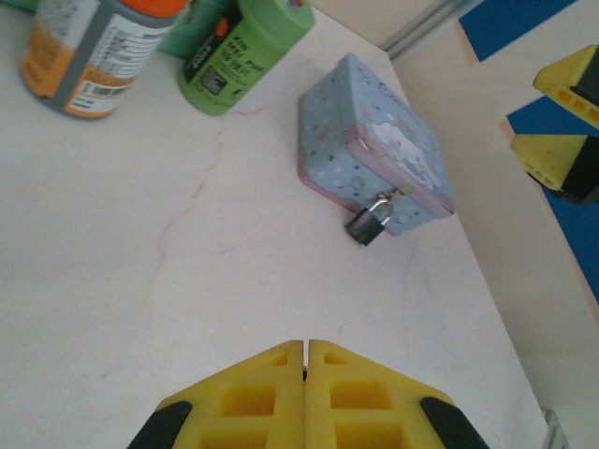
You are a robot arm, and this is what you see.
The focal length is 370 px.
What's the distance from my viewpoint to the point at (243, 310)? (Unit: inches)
approximately 9.9 in

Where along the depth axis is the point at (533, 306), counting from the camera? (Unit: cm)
approximately 62.5 cm

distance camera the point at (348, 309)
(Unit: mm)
approximately 333 mm

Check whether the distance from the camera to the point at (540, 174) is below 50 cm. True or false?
true

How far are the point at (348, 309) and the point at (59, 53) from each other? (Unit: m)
approximately 0.276 m

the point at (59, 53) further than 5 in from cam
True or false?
true

